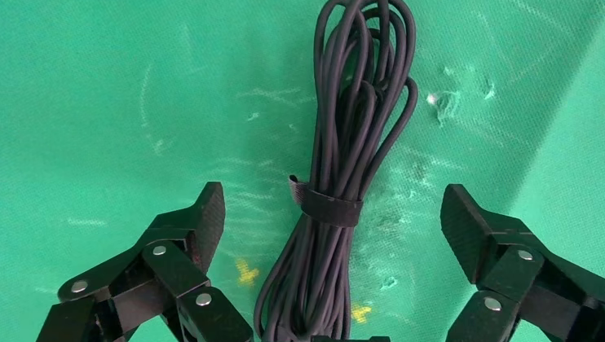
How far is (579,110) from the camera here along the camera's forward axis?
15.5 cm

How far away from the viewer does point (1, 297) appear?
189mm

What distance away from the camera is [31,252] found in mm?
183

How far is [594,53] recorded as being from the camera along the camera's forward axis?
150 millimetres

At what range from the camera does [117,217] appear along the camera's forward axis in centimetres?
17.7

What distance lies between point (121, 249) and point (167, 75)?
90mm

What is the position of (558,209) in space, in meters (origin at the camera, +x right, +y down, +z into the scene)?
(0.123, 0.019, 0.166)

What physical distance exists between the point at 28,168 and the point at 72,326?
5.02 inches

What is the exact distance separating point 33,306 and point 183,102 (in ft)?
0.452

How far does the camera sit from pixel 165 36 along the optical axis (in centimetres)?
15.8

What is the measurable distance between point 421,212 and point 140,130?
13.8 centimetres

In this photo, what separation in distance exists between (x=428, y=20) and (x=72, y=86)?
162 mm

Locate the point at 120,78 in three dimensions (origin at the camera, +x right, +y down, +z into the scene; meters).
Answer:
(-0.083, -0.042, 0.163)

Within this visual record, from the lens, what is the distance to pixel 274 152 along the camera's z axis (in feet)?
0.547

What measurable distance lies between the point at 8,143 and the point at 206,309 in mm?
154

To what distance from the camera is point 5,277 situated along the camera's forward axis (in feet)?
0.612

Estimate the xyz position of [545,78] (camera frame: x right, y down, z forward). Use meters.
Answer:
(0.108, -0.041, 0.154)

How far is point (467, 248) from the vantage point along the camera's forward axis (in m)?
0.130
